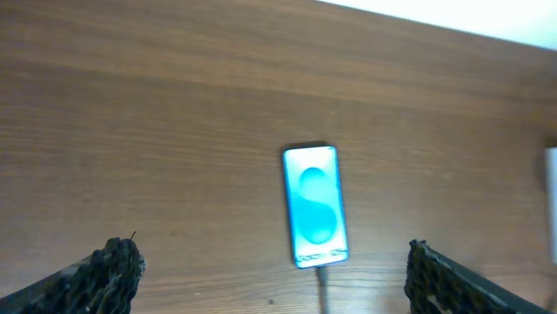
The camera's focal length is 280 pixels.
Prompt: the depth at the point at (140, 72)? Measure in mm. A rough figure will do.
Response: 351

Prompt: the depth at the point at (263, 203)? Measure in mm. A rough figure will do.
Response: 373

Prompt: the depth at the point at (392, 135)? Measure in mm. A rough figure will do.
Response: 432

Prompt: the depth at the point at (345, 188)? Measure in mm. A rough figure will do.
Response: 404

Prompt: the depth at the point at (185, 83)? Measure in mm. A rough figure will do.
Response: 364

Prompt: the depth at the point at (529, 261)? Measure in mm. A rough figure will do.
Response: 475

Prompt: Quick one: depth of the point at (533, 162)? Measure in mm. A rough figure will do.
Response: 499

